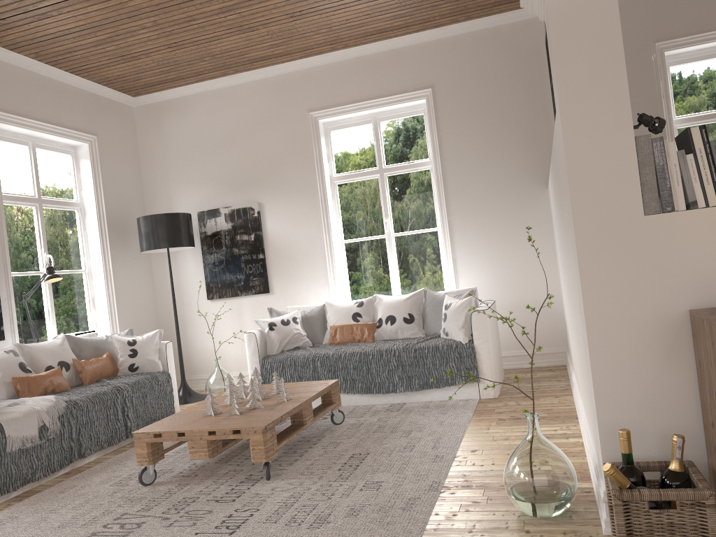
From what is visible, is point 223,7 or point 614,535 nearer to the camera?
point 614,535

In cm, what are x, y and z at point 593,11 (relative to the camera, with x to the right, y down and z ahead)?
(81, -89, 214)

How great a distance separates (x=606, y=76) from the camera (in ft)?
6.99

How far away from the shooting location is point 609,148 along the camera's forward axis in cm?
213

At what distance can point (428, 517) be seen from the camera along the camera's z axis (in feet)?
8.10

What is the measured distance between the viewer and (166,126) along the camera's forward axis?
644 cm

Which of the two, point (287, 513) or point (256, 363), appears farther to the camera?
point (256, 363)

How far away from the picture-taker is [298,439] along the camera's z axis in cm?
391

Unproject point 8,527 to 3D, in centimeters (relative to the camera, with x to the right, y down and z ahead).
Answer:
(-165, 122, 293)

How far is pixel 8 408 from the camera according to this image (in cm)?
361

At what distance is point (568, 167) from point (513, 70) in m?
3.60

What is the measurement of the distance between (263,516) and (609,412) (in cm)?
150

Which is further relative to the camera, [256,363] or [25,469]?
[256,363]

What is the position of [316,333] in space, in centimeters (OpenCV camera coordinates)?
(-35, 55, 524)

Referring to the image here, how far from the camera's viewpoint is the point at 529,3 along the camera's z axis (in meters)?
2.35

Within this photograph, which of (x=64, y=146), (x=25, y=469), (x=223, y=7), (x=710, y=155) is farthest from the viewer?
(x=64, y=146)

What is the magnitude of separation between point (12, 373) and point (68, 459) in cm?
71

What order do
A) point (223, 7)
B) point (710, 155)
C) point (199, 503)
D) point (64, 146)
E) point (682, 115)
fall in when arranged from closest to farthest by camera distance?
1. point (710, 155)
2. point (199, 503)
3. point (223, 7)
4. point (682, 115)
5. point (64, 146)

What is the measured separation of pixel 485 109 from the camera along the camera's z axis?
5.51 m

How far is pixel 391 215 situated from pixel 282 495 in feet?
11.5

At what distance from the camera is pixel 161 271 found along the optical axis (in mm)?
6500

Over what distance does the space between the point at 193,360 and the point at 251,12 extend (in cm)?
347

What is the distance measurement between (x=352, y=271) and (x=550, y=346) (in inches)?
78.3
